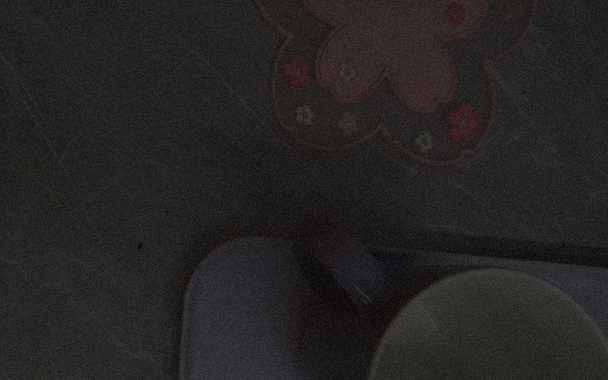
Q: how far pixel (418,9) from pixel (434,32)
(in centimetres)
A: 1.5 cm
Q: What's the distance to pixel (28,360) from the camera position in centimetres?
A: 18.2 cm
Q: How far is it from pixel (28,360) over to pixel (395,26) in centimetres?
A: 25.2 cm
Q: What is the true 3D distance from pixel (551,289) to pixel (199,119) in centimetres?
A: 16.1 cm
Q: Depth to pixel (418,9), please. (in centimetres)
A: 26.9 cm
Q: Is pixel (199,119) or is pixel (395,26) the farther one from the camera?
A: pixel (395,26)
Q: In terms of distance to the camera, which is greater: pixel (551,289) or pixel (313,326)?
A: pixel (313,326)
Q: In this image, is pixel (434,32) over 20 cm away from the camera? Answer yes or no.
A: yes
